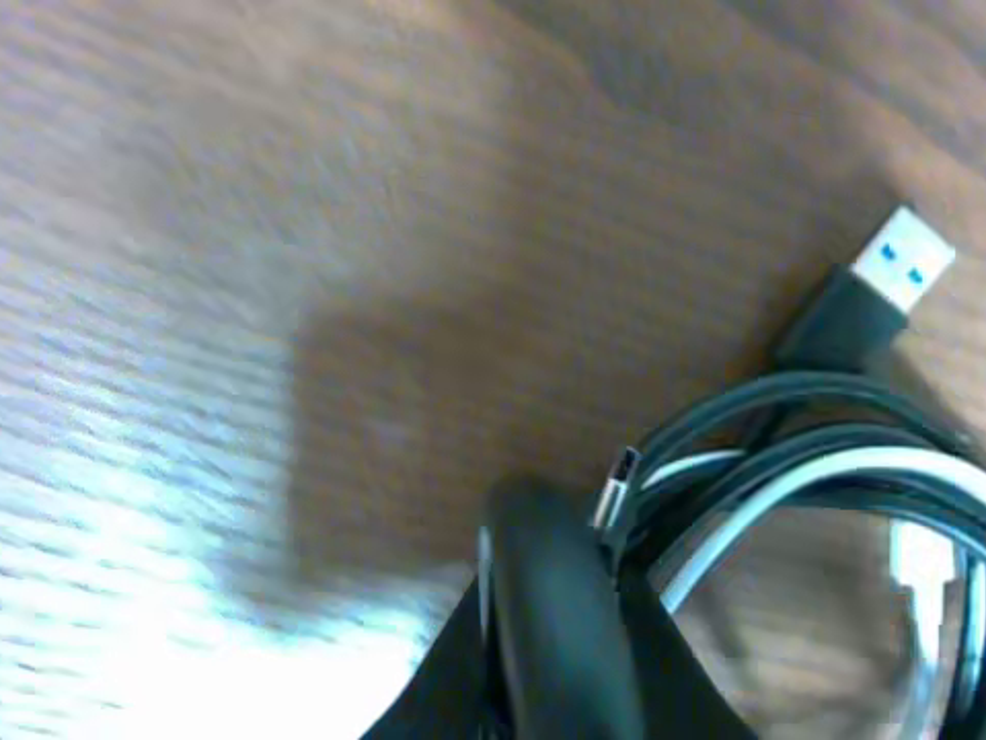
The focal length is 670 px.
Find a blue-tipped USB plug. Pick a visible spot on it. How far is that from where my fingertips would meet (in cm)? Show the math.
Where the fingertips would meet: at (559, 607), depth: about 9.5 cm
Blue-tipped USB plug: at (904, 262), depth: about 11.6 cm
Forward = object depth - fingertip depth = 11.6 - 9.5 = 2.1 cm
Right of the fingertips: about 6.0 cm
Down from the fingertips: about -5.3 cm
Distance = sqrt(forward^2 + right^2 + down^2) = sqrt(2.1^2 + 6.0^2 + (-5.3)^2) = 8.3 cm
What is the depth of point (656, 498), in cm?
10.7
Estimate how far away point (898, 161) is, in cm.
11.3
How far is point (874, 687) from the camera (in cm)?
12.4
